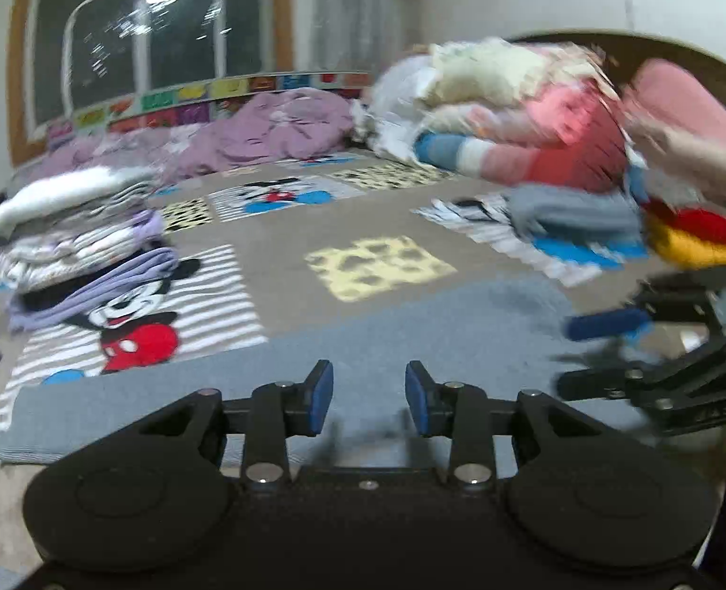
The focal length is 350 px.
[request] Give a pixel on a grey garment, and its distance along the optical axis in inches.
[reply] (415, 333), 11.0 inches
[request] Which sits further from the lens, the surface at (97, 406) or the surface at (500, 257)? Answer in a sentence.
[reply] Comparing the surface at (500, 257) with the surface at (97, 406), the object at greater depth is the surface at (500, 257).
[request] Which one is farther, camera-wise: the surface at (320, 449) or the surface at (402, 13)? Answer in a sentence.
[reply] Looking at the surface at (320, 449) and the surface at (402, 13), the one further back is the surface at (402, 13).
